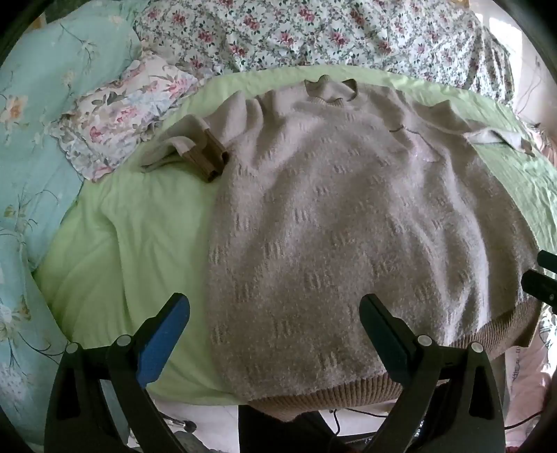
### Does this frame include the light green sheet? Write 1 for yes and 0 for no.
1

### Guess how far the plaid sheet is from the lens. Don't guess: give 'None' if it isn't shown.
None

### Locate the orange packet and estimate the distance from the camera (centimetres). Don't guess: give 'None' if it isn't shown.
None

### At which pixel can you see the small floral pillow, and how far away, in centimetres? Don't guess: give 'None' if it isn't shown.
(125,111), 35.4cm

